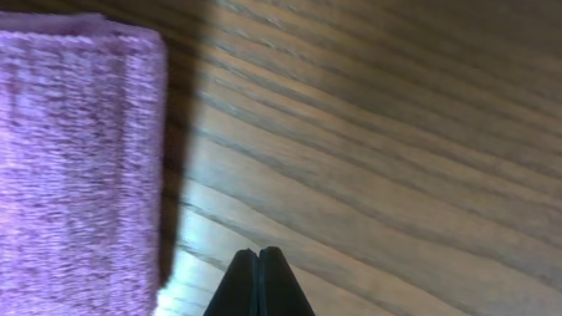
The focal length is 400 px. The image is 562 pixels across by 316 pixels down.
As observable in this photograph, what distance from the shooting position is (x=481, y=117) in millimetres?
145

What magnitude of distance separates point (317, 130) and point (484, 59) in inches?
2.38

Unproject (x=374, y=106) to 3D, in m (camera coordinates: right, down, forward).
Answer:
(0.033, -0.018, 0.143)

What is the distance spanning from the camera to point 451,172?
15.1cm

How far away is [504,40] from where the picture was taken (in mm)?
136

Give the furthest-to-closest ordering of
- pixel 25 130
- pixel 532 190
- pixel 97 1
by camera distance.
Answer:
1. pixel 532 190
2. pixel 97 1
3. pixel 25 130

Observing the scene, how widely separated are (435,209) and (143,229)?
10.6 cm

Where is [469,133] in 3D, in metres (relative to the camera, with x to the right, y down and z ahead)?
(0.066, -0.009, 0.146)

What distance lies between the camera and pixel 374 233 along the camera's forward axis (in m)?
0.16

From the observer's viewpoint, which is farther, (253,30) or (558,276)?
(558,276)

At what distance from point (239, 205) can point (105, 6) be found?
3.38 inches

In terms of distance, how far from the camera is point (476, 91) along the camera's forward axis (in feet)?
0.47

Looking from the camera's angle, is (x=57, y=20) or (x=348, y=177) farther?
(x=348, y=177)

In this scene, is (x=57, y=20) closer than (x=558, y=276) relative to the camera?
Yes

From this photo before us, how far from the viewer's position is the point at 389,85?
14.1 cm

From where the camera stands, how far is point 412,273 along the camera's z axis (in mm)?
163

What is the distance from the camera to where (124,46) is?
0.11 m

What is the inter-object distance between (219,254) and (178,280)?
2.1 cm

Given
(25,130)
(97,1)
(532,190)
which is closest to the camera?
(25,130)

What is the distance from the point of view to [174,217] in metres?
0.16

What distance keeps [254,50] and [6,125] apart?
0.257ft

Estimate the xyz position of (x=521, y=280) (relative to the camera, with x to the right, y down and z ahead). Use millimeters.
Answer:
(92, 47, 165)
